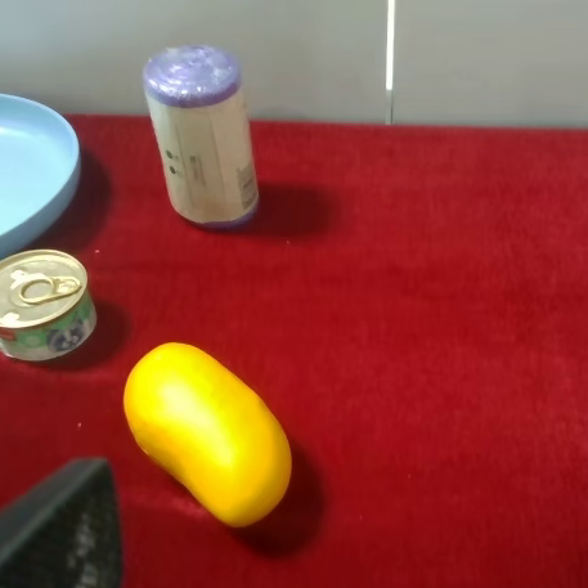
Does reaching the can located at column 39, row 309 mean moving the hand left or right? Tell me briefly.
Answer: Pretty sure it's left.
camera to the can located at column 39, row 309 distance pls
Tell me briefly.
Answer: About 0.463 meters from the camera.
